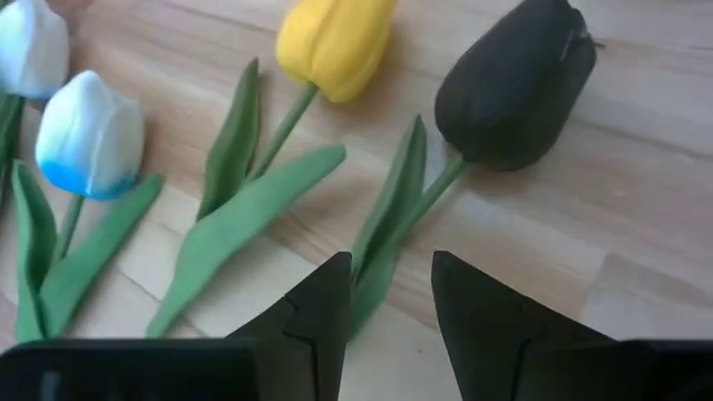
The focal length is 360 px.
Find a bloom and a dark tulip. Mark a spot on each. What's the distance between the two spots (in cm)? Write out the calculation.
Bloom: pixel (332, 38), depth: about 11.0 cm
Dark tulip: pixel (514, 84), depth: about 8.6 cm
Difference in the image plane: about 5.0 cm
Depth difference = 11.0 - 8.6 = 2.4 cm
Total distance = sqrt(difference in the image plane^2 + depth difference^2) = sqrt(5.0^2 + 2.4^2) = 5.5 cm
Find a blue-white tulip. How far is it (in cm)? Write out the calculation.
Location: (90, 139)
Edge pixels: (75, 193), (108, 86)
Size in the image = sqrt((108 - 75)^2 + (193 - 86)^2) = 112 px
True size: about 4.4 cm
Distance from the camera = focal length * true size / size in the image = 360 * 4.4 / 112 = 14.1 cm
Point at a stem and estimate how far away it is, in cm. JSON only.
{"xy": [310, 89], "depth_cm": 12.4}
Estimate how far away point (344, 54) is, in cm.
11.1
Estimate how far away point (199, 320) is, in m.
0.138
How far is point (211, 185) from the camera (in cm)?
13.4
